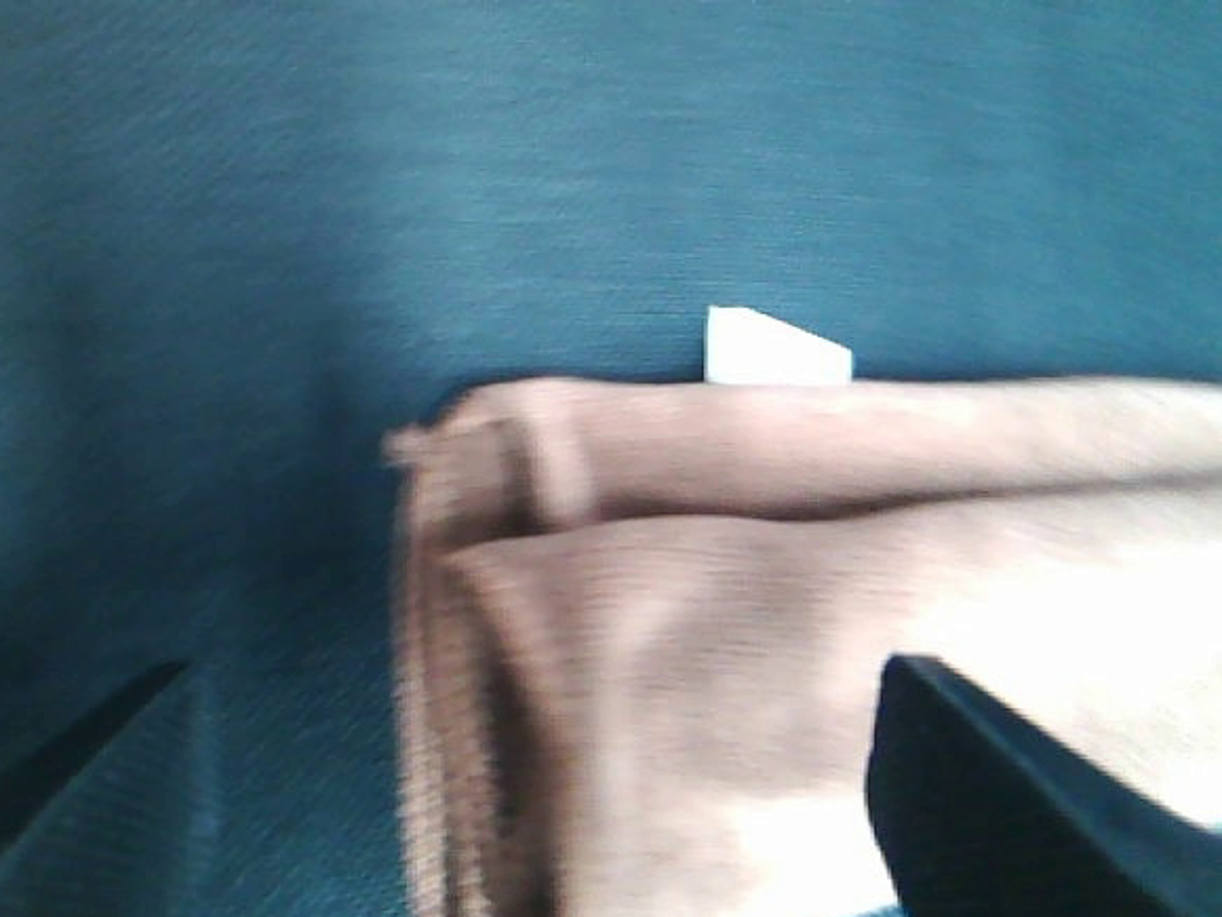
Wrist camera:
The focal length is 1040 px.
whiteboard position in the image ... not found
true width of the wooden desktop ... not in frame
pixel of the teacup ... not in frame
